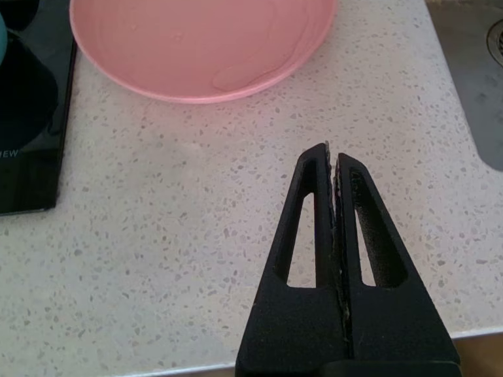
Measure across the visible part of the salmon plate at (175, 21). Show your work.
Real size ≈ 19.6 cm
Edges: (70, 21), (333, 21)
Apparent size = 333 - 70 = 263 px
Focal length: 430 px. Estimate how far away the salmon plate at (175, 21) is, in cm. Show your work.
Distance from the camera = focal length * real size / apparent size = 430 * 19.6 / 263 = 32.0 cm
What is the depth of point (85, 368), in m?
0.243
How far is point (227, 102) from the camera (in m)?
0.322
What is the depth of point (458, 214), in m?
0.285
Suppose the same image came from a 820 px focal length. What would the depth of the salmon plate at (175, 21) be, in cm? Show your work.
Distance from the camera = focal length * real size / apparent size = 820 * 19.6 / 263 = 61.1 cm
